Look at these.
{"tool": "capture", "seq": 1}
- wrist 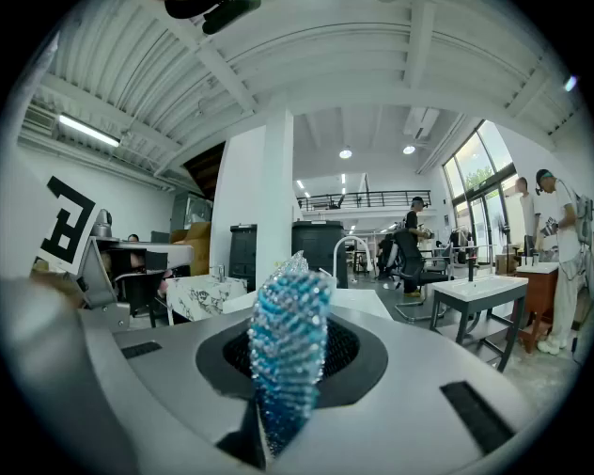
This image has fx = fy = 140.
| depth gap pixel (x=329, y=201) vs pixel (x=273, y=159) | 512 centimetres |
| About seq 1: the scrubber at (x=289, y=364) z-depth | 6 centimetres |
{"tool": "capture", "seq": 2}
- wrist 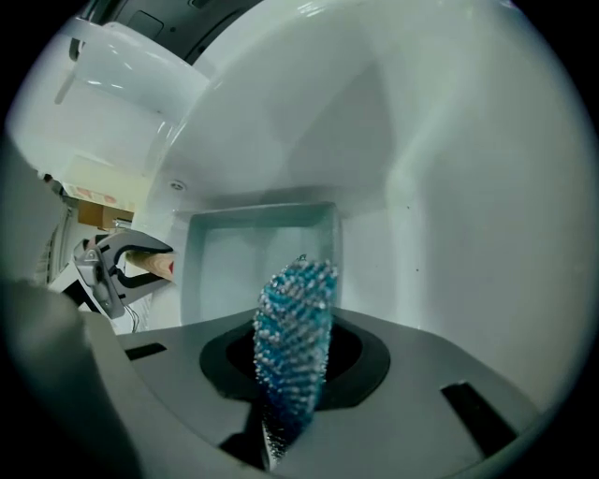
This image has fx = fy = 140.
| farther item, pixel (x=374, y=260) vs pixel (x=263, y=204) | pixel (x=263, y=204) |
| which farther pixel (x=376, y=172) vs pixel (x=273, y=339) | pixel (x=376, y=172) |
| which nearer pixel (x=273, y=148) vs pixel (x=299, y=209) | pixel (x=273, y=148) |
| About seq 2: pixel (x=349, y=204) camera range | 13 centimetres |
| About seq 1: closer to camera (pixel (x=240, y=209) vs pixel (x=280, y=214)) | pixel (x=280, y=214) |
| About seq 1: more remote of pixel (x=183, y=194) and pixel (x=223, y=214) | pixel (x=183, y=194) |
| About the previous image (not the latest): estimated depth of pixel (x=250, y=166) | 213 centimetres |
